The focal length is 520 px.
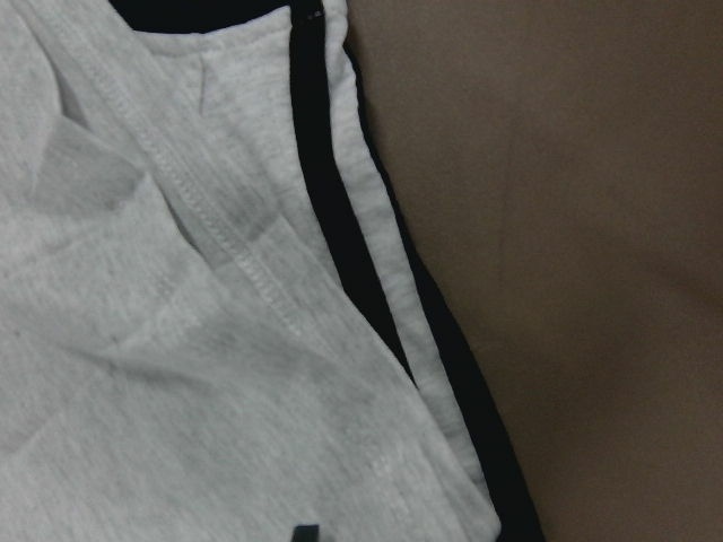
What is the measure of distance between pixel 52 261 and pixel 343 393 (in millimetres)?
108

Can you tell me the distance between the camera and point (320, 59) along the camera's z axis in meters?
0.163

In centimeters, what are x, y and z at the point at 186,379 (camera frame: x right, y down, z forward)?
(-5.7, 3.6, 17.0)

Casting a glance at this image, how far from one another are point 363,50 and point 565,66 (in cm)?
6.1

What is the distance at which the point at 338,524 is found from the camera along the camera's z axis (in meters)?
0.162

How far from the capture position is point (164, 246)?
170 millimetres

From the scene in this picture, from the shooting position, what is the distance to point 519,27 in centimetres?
15.6

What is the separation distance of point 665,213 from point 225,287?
13.5 centimetres

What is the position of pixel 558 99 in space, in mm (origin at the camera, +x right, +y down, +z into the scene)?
(58, -50, 155)

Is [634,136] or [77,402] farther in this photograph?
[77,402]

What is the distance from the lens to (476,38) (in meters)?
0.158

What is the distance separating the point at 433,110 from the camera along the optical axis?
160 millimetres

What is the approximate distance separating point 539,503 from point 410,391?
5.1 centimetres

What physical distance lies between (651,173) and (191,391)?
6.15 inches

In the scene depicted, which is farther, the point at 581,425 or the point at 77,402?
the point at 77,402

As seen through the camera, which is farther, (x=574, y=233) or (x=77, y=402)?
(x=77, y=402)

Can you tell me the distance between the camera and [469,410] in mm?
159

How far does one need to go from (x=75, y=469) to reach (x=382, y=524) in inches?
4.13

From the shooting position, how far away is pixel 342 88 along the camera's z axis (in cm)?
16.2

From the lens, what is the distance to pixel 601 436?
15.5cm

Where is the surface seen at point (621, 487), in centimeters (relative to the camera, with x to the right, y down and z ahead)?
(7.7, 6.5, 15.4)
